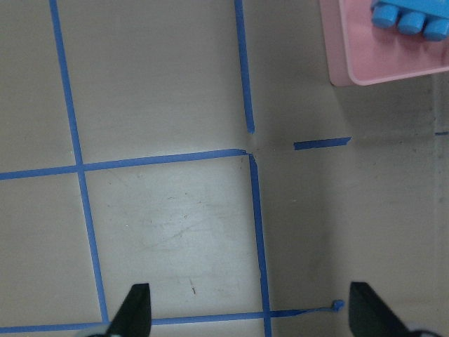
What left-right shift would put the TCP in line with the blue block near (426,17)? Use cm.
right 18.8
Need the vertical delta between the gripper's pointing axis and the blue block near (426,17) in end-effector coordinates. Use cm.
up 19.2
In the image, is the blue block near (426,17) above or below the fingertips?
above
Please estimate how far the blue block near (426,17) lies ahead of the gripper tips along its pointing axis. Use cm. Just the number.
18.3
